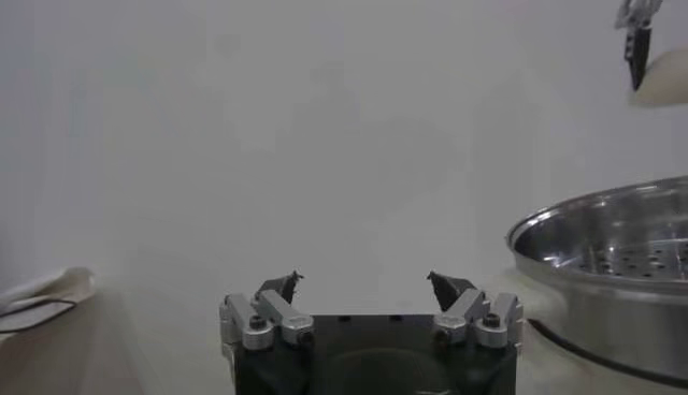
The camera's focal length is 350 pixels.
proximity winner the spot at pixel [102, 306] vs the spot at pixel [547, 321]	The spot at pixel [547, 321].
